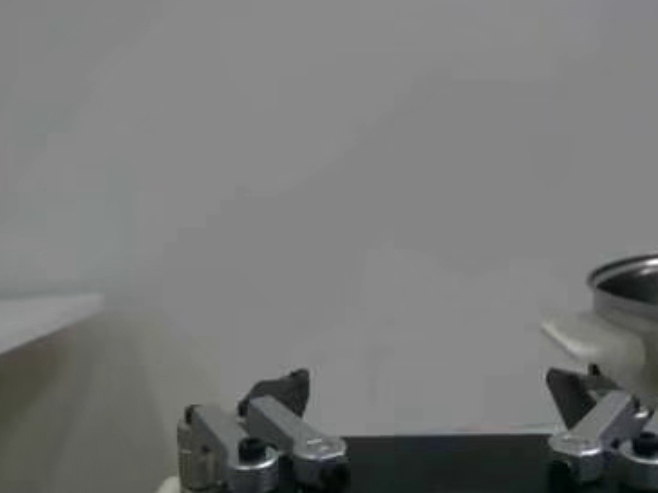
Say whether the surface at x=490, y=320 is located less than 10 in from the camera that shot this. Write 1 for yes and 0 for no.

0

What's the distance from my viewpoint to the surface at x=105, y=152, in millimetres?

Close to 723 mm.

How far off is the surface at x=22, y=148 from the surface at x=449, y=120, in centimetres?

Best guess: 49.7 cm.

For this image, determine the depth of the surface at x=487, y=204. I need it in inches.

Somewhere near 26.7 in.

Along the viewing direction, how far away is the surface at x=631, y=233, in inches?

About 26.1 in.

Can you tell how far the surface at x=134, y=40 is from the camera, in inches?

It's 27.8 in away.

